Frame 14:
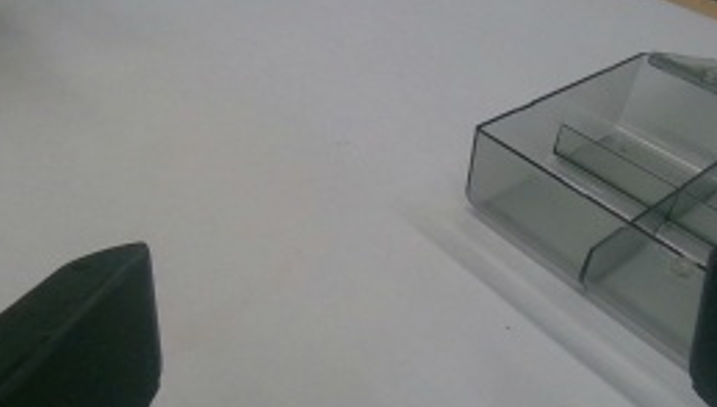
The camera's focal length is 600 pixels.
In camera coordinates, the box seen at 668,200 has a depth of 242mm.
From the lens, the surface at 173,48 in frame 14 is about 375mm away.
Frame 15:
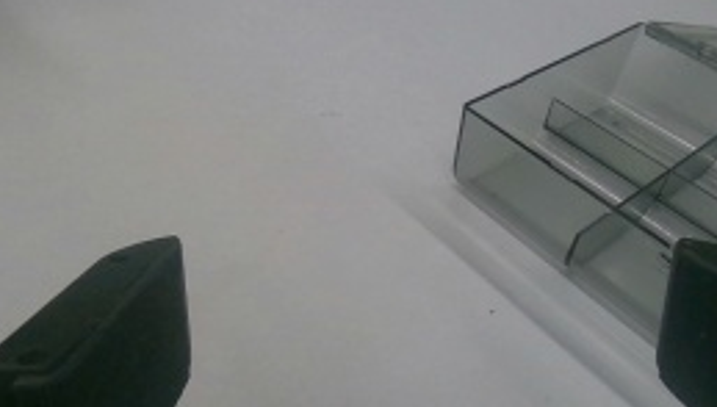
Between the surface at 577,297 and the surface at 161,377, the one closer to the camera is the surface at 161,377.
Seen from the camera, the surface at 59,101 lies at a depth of 291mm.
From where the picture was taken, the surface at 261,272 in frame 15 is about 223mm away.
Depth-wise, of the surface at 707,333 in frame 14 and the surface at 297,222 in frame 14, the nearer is the surface at 707,333 in frame 14.
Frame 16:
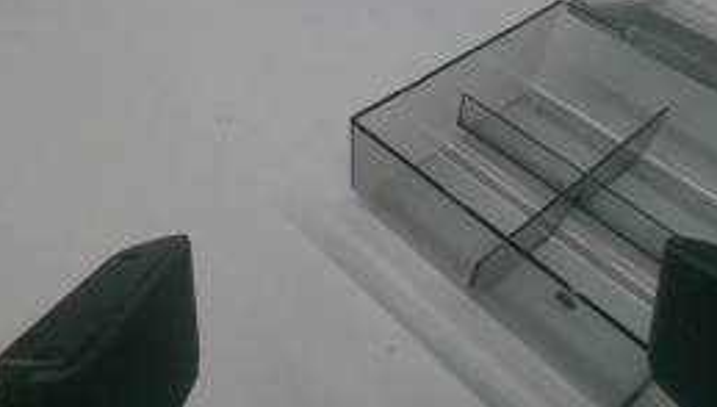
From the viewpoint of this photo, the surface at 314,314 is 204mm away.
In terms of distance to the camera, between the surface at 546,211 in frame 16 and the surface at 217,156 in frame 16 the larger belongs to the surface at 217,156 in frame 16.
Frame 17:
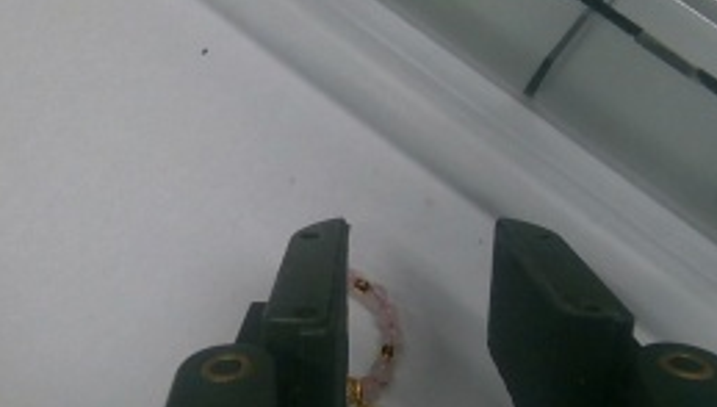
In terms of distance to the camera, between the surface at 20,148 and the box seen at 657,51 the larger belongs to the surface at 20,148.
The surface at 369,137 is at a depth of 132mm.
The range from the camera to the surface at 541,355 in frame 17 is 74mm.
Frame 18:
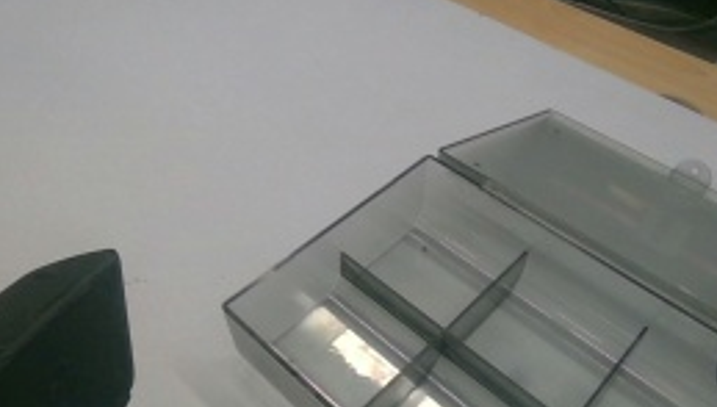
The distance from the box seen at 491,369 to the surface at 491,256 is 68mm.
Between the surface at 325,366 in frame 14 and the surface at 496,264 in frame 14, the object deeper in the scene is the surface at 496,264 in frame 14.
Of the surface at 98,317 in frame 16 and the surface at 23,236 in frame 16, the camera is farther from the surface at 23,236 in frame 16.
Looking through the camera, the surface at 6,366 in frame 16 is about 61mm away.
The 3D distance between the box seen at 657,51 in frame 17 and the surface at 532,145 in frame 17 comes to 44mm.
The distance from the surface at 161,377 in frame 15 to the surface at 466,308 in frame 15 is 149mm.
